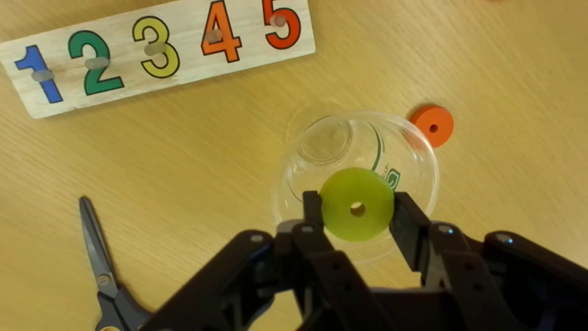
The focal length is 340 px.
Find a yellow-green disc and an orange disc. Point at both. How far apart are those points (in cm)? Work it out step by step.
Yellow-green disc: at (340, 202), depth ≈ 16.6 cm
Orange disc: at (441, 126), depth ≈ 28.6 cm
Gap across the image ≈ 11.4 cm
Depth gap = 28.6 - 16.6 = 12.0 cm
Total distance = sqrt(gap across the image^2 + depth gap^2) = sqrt(11.4^2 + 12.0^2) = 16.6 cm
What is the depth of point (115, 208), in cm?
29.6
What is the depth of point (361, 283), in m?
0.09
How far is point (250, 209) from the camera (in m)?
0.31
